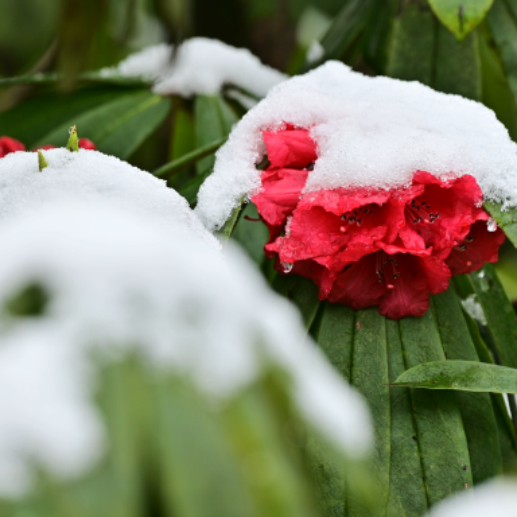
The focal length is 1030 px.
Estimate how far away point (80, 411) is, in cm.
30.7
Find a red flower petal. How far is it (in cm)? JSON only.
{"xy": [475, 249], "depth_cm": 50.2}
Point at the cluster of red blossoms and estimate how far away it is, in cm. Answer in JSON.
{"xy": [370, 230], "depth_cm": 47.1}
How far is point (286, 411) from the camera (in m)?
0.329
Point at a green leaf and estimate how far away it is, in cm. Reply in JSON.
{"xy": [496, 383], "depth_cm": 45.4}
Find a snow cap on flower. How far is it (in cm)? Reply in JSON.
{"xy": [372, 140], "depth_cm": 49.1}
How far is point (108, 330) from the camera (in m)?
0.317
